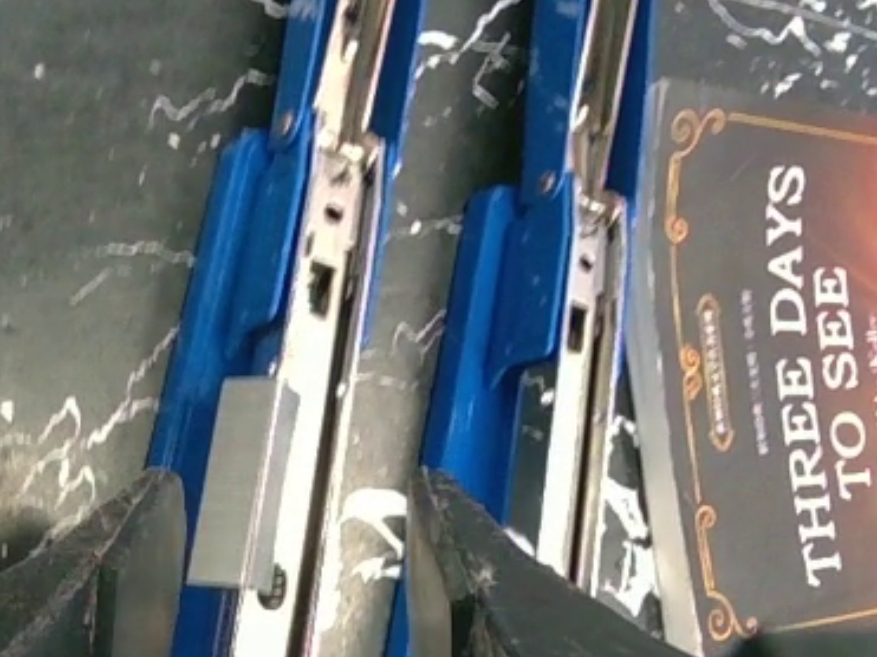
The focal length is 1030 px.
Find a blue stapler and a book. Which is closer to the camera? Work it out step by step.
Blue stapler: pixel (275, 317), depth ≈ 18.6 cm
Book: pixel (866, 348), depth ≈ 28.9 cm
Compare the depths: 18.6 < 28.9
Answer: blue stapler
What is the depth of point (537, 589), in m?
0.10
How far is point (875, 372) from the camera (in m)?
0.29
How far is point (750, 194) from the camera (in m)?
0.27
